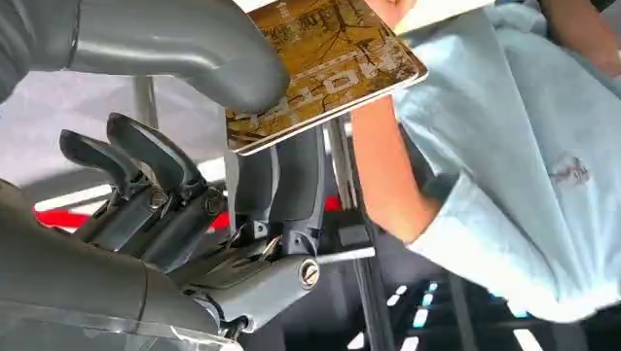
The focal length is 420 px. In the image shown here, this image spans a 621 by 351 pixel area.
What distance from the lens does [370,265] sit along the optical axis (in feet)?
10.706

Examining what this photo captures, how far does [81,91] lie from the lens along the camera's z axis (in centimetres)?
201.2

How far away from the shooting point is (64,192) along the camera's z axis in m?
3.114

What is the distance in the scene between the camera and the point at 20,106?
2.014 metres

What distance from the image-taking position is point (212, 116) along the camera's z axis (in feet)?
8.686

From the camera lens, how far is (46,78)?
1829 millimetres

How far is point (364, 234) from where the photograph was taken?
1096 millimetres

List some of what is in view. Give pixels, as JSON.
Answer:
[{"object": "thin gold-brown patterned card", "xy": [322, 67]}]

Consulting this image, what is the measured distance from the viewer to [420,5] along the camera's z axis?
0.538 m
